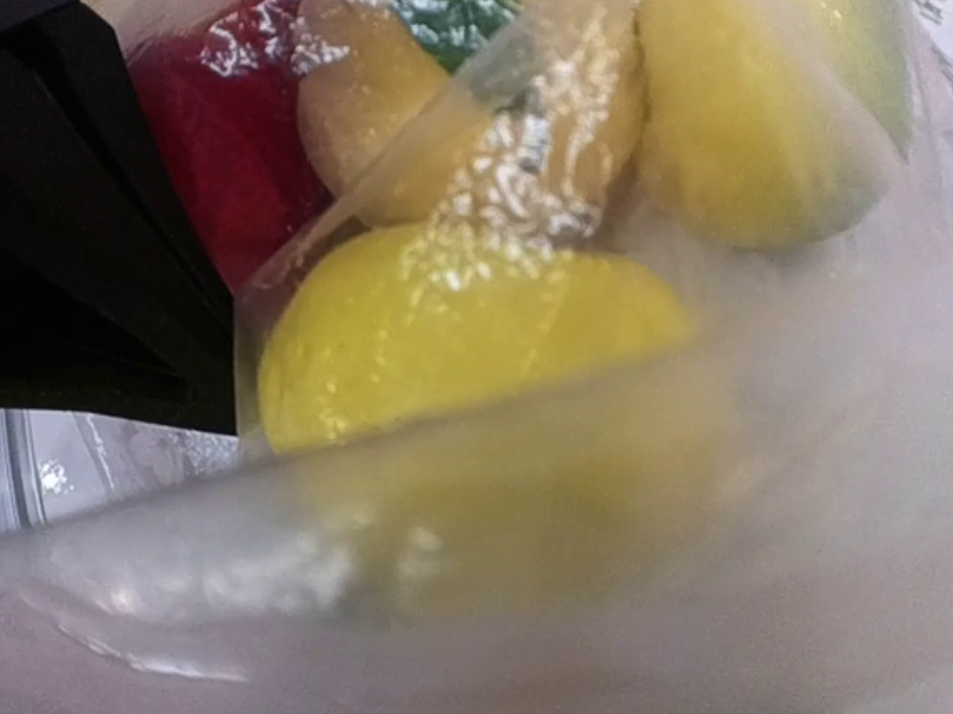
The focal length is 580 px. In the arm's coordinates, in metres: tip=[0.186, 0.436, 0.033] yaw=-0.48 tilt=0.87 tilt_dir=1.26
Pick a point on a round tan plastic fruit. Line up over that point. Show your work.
Round tan plastic fruit: pixel (373, 80)
Going straight down, the gripper lands at: (527, 591)
Gap right in the image ≈ -0.014 m
Gap up in the image ≈ 0.081 m
Image right, in the arm's axes = (cos(yaw), sin(yaw)) = (cos(-0.48), sin(-0.48)) = (0.887, -0.462)
Image up, in the arm's axes = (-sin(yaw), cos(yaw)) = (0.462, 0.887)
Move = gap right · image right + gap up · image up = -0.014 · (0.887, -0.462) + 0.081 · (0.462, 0.887) = (0.025, 0.078) m
New position = tip + move = (0.186, 0.436) + (0.025, 0.078) = (0.211, 0.514) m
Length of the move = √(0.025² + 0.078²) = 0.082 m
Lined up to begin with (within 0.02 m)? 0.082 ≥ 0.02, so no
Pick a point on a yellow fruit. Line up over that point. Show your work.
Yellow fruit: pixel (751, 159)
Going straight down, the gripper lands at: (527, 591)
Gap right in the image ≈ 0.045 m
Gap up in the image ≈ 0.065 m
Image right, in the arm's axes = (cos(yaw), sin(yaw)) = (cos(-0.48), sin(-0.48)) = (0.887, -0.462)
Image up, in the arm's axes = (-sin(yaw), cos(yaw)) = (0.462, 0.887)
Move = gap right · image right + gap up · image up = 0.045 · (0.887, -0.462) + 0.065 · (0.462, 0.887) = (0.070, 0.037) m
New position = tip + move = (0.186, 0.436) + (0.070, 0.037) = (0.256, 0.473) m
Length of the move = √(0.070² + 0.037²) = 0.079 m
Lined up to begin with (within 0.02 m)? 0.079 ≥ 0.02, so no
